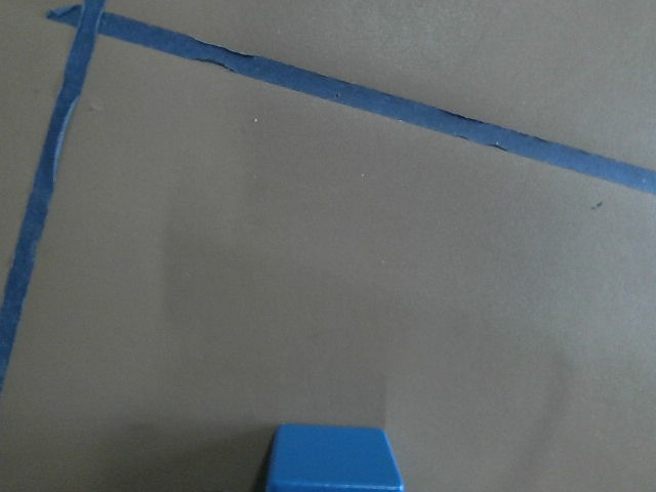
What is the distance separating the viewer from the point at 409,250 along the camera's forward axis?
8.53 inches

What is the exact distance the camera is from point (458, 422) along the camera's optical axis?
221 mm

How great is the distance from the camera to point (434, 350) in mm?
219

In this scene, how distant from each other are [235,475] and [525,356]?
0.476ft

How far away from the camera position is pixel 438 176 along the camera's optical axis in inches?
8.49

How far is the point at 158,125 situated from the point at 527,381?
0.674 ft

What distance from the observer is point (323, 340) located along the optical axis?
21.7 cm

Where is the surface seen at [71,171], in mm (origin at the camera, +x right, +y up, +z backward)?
(-115, 32, -211)

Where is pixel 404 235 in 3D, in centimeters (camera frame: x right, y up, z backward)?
(3.4, 0.4, -21.6)

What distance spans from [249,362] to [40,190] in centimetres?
12.1

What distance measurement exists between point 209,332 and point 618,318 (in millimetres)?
190

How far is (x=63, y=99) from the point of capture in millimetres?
210

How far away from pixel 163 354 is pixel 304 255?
78mm

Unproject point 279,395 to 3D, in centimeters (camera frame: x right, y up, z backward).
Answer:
(-2.3, -6.9, -21.8)

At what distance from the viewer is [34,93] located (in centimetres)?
20.9

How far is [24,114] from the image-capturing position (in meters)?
0.21

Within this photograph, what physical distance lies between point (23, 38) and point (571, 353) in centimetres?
28.6

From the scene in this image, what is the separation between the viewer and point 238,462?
0.22m
